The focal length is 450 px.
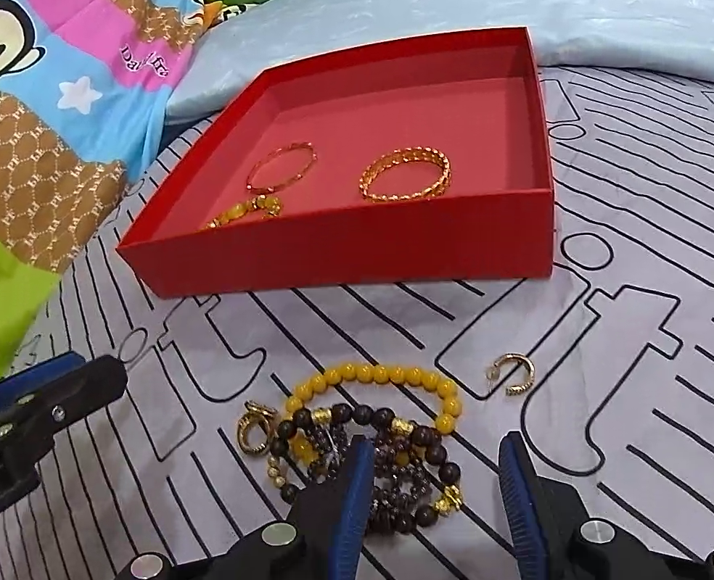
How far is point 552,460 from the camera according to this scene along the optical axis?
0.140 m

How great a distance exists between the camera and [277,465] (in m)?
0.174

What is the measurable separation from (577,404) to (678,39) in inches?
14.47

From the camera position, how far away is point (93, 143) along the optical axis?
18.44 inches

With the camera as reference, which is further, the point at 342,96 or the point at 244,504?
the point at 342,96

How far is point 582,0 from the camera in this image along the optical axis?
386 millimetres

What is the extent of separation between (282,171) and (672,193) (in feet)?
0.869

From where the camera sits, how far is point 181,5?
0.666 metres

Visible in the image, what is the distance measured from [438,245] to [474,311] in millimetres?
33

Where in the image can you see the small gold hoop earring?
(511, 373)

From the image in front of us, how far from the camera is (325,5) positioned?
601 mm

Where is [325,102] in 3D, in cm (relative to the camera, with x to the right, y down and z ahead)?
(-3.4, -17.5, 39.6)

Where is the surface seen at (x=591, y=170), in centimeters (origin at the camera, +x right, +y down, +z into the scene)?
(13.5, -7.5, 23.4)

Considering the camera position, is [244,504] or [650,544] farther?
[244,504]

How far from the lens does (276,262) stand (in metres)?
0.224

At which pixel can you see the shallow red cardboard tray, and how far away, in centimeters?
(359, 264), 21.2 centimeters

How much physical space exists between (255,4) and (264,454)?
1.002 meters

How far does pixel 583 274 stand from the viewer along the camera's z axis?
187 mm

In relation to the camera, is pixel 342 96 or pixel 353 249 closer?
pixel 353 249
